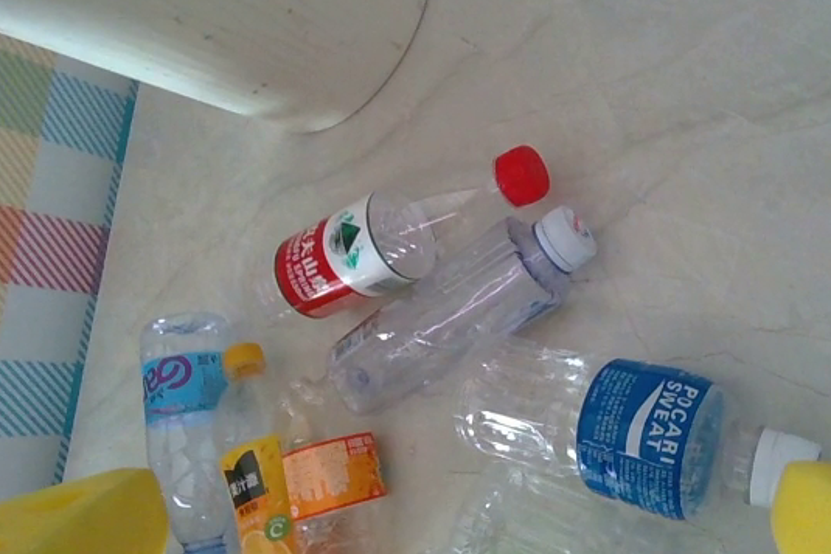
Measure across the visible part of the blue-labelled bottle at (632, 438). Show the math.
True size ≈ 6.0 cm
Edge pixels: (612, 496), (658, 366)
Size in pixels = √((658 - 612)² + (496 - 366)²) = 138 px
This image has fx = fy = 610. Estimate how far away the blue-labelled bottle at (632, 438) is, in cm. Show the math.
Depth = focal length · true size / size in pixels = 610 · 6.0 / 138 = 26.5 cm
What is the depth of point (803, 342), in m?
0.27
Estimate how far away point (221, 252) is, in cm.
57.4
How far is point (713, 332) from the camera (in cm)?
29.8
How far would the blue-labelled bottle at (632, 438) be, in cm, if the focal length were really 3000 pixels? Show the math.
Depth = focal length · true size / size in pixels = 3000 · 6.0 / 138 = 130.4 cm
